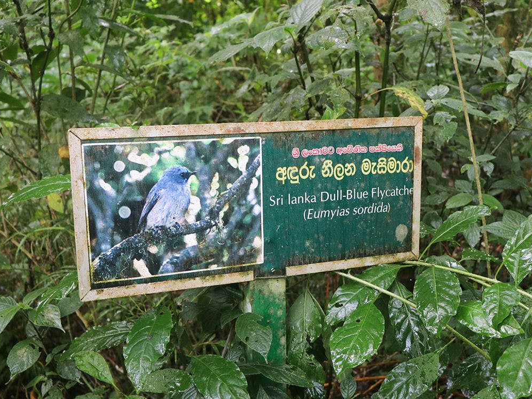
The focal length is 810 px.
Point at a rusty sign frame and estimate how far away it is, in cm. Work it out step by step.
Position in the image: (231, 132)
Endpoints: (73, 211), (420, 173)
Span in pixels = √((420 - 73)² + (211 - 173)²) = 349 px
Real span ≈ 56.1 cm
Distance = focal length × real span / span in pixels = 810 × 56.1 / 349 = 130.2 cm
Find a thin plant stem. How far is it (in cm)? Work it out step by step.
Position in the image: (471, 146)
Endpoints: (448, 18), (490, 276)
Span in pixels = √((490 - 448)² + (276 - 18)²) = 261 px
Real span ≈ 51.1 cm
Distance = focal length × real span / span in pixels = 810 × 51.1 / 261 = 158.6 cm
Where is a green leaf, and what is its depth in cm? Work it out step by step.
Position in the image: (147, 344)
Endpoints: (132, 382), (162, 306)
Span in pixels = √((162 - 132)² + (382 - 306)²) = 82 px
Real span ≈ 12.6 cm
Distance = focal length × real span / span in pixels = 810 × 12.6 / 82 = 124.5 cm
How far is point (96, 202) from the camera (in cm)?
126.5
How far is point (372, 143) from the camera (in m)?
1.407
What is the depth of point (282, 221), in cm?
137.4
